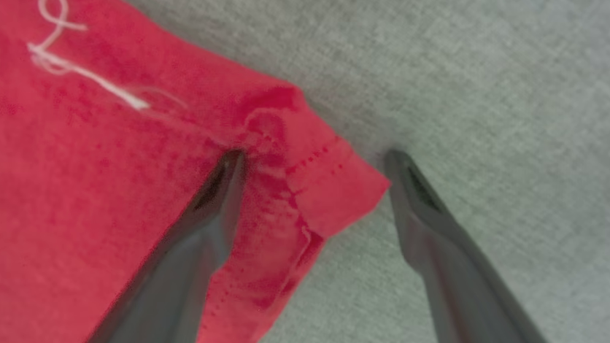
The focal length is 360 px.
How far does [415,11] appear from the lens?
0.259ft

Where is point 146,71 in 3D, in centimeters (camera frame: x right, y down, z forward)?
(-3.5, -2.2, 7.8)

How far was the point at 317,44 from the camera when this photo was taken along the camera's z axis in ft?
0.27

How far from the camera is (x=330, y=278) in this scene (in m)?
0.11

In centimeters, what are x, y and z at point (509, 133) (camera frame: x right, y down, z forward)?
(5.5, -1.0, 9.5)

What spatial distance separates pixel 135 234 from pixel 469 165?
3.69 inches

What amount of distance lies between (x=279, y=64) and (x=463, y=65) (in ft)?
0.15

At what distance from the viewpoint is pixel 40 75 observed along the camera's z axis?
78 mm

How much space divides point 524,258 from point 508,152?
1.59 inches

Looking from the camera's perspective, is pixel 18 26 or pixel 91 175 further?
pixel 91 175

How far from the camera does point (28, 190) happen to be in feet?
0.30

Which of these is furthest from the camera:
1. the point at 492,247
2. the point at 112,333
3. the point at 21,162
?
the point at 492,247

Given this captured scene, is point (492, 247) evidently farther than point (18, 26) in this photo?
Yes

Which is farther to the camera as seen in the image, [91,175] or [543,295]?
[543,295]

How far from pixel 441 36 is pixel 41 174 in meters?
0.10

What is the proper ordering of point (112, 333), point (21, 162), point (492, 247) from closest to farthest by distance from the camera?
point (112, 333) < point (21, 162) < point (492, 247)

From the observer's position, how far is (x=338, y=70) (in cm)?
8.4

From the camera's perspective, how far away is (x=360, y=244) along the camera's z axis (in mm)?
109

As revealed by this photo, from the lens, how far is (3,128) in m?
0.08

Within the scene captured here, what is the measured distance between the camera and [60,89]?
0.08 metres

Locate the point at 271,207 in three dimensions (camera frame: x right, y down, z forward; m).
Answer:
(-0.009, 0.009, 0.098)

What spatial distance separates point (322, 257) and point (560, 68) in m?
0.08

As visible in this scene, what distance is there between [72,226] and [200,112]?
0.160 ft
